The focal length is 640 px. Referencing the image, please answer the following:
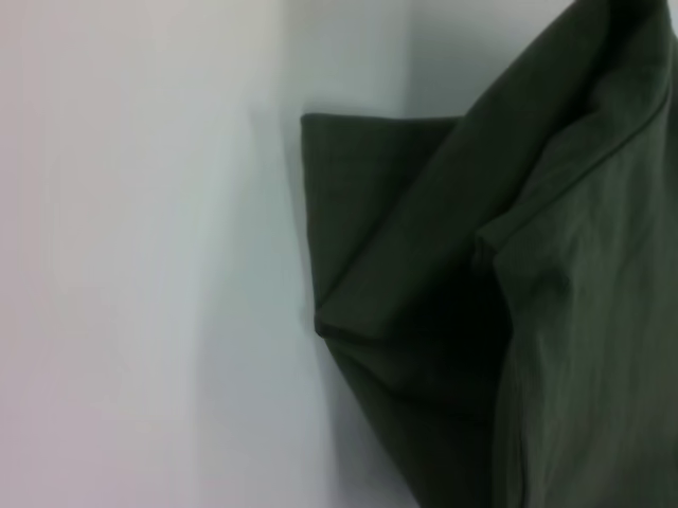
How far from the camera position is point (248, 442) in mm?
185

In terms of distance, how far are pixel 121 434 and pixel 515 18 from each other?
0.209 m

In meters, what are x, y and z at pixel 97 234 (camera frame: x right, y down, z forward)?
(-0.062, -0.006, 0.173)

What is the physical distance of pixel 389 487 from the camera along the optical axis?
0.205 m

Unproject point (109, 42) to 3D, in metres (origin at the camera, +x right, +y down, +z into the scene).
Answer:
(-0.062, -0.060, 0.182)

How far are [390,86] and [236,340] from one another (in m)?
0.104

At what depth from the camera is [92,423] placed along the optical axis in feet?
0.547

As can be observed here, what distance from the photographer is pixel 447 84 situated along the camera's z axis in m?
0.238

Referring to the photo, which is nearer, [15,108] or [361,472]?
[15,108]

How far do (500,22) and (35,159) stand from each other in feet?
0.586

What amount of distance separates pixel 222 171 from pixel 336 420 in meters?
0.083

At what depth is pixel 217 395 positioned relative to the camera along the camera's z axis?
18.3 cm

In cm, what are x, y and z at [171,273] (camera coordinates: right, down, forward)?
(-4.5, 0.4, 18.1)

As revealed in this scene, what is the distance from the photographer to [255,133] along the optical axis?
0.652 ft

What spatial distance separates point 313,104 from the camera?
210 mm

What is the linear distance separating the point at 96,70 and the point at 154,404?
9.3 centimetres

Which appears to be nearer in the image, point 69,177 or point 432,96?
point 69,177

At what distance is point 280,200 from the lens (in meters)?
0.200

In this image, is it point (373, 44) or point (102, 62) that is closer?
point (102, 62)

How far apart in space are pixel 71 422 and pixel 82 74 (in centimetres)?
9.3

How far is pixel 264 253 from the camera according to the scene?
0.195 metres
